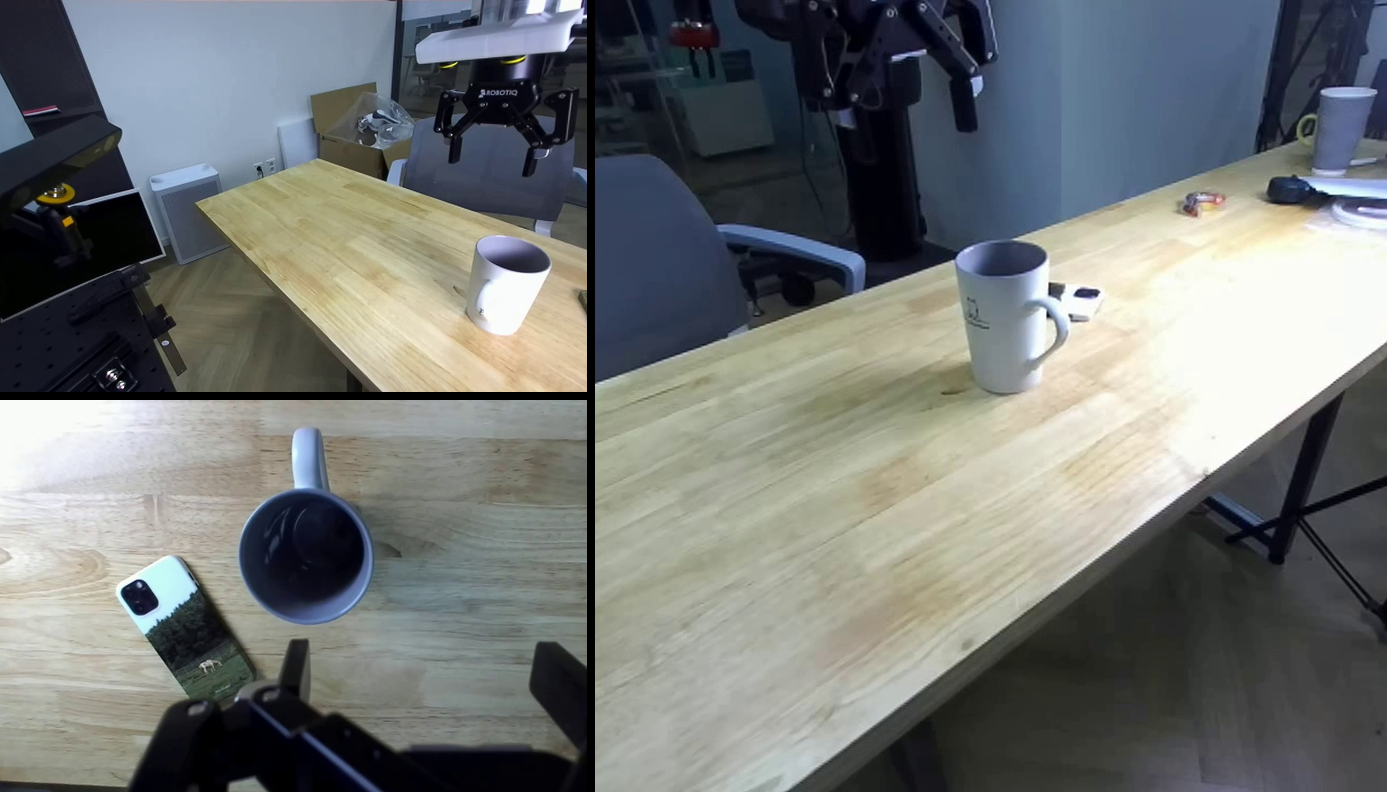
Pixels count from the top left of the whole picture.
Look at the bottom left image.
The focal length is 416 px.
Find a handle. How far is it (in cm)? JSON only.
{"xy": [308, 460], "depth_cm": 25.8}
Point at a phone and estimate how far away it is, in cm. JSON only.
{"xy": [188, 632], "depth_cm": 40.3}
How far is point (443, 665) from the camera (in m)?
0.41
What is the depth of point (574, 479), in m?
0.35
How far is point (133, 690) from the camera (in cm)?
43.7
